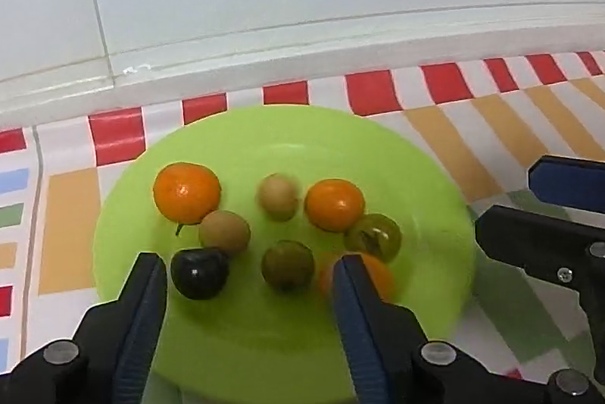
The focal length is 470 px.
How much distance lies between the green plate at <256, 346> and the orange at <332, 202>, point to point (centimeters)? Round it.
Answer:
Approx. 9 centimeters.
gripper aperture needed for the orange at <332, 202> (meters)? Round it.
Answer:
Approx. 0.03 meters.
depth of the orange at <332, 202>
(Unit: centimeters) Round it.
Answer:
Approx. 26 centimeters.
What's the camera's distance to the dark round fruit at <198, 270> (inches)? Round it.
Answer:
Approx. 9 inches.
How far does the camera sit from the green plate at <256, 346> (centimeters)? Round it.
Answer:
Approx. 21 centimeters.
